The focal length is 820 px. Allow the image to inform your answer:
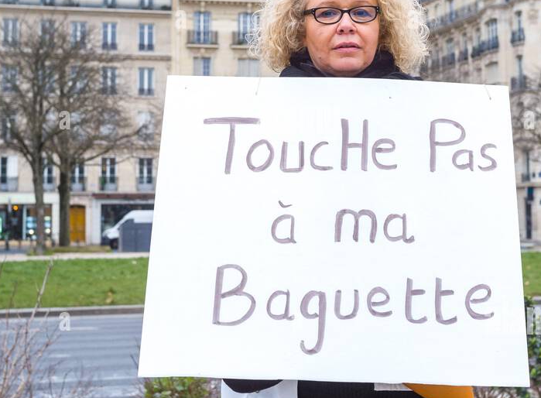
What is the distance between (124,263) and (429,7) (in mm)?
51047

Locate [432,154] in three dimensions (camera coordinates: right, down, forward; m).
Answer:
(0.48, -0.13, 2.41)

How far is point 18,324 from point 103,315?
9.43m

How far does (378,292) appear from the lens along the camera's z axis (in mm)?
2291

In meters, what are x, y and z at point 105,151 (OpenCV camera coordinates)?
(-7.14, -2.08, 35.95)

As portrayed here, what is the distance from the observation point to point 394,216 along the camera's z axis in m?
2.34

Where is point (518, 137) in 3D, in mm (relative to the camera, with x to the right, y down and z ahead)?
(12984, -3224, 42732)

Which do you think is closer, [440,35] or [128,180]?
[128,180]

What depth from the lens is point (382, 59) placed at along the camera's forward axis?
98.5 inches

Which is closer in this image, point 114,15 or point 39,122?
point 39,122

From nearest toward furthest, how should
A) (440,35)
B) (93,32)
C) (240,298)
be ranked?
(240,298) < (93,32) < (440,35)

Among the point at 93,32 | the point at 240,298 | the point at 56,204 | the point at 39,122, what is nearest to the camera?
the point at 240,298

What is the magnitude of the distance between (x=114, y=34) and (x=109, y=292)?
41.3m

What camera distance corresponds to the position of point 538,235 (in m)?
54.9

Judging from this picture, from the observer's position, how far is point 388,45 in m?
2.53

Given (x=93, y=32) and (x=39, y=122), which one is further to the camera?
(x=93, y=32)

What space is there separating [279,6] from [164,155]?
0.61 metres

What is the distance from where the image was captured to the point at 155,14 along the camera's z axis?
177 feet

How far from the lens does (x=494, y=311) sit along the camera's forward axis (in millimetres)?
2265

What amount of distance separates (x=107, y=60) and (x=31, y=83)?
185 inches

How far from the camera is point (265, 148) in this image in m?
2.38

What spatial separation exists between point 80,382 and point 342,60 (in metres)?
4.37

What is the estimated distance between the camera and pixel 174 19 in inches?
2120
